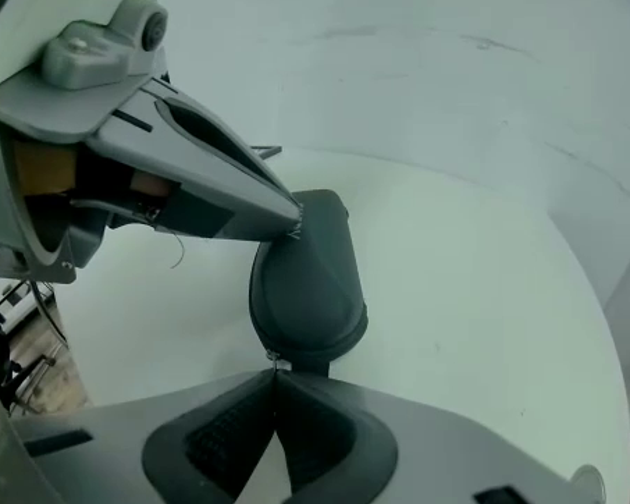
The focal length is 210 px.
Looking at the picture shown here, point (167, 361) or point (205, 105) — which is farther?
point (205, 105)

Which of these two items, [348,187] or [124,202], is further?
[348,187]

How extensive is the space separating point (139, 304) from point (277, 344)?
0.151 metres

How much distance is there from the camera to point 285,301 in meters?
0.104

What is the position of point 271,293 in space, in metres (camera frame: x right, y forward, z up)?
(-0.022, 0.106, -0.021)

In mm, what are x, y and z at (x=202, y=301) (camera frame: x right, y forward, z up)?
(-95, 158, -42)

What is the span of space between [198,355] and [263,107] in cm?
62.7

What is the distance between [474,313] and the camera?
15.2 centimetres

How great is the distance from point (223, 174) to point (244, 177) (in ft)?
0.043

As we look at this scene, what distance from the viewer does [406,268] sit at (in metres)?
0.194

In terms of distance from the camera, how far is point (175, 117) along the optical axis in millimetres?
80

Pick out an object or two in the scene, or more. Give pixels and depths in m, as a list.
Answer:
- case [308,287]: 0.107 m

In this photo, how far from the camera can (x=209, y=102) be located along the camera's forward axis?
580 millimetres

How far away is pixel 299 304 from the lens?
0.103 metres

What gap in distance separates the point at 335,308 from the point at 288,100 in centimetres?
57.0

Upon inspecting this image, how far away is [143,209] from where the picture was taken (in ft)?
0.194

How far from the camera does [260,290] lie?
0.108 metres

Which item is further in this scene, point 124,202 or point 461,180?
point 461,180
